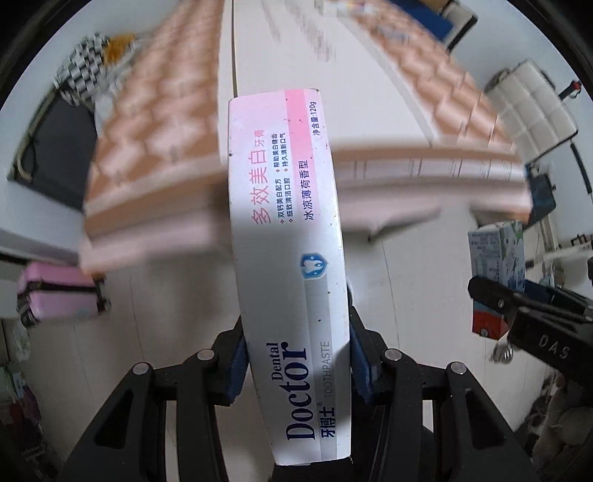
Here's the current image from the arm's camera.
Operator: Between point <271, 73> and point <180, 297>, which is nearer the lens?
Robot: Point <271, 73>.
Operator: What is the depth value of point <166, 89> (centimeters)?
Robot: 24.5 cm.
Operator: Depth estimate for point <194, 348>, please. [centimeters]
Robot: 85.2 cm.
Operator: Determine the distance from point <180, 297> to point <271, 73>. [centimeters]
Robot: 91.9 cm.
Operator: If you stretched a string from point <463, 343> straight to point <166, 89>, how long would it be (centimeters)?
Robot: 146.1 cm.
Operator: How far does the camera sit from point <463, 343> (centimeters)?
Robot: 89.2 cm.
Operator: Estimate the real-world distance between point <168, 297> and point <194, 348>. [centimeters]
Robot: 25.3 cm.
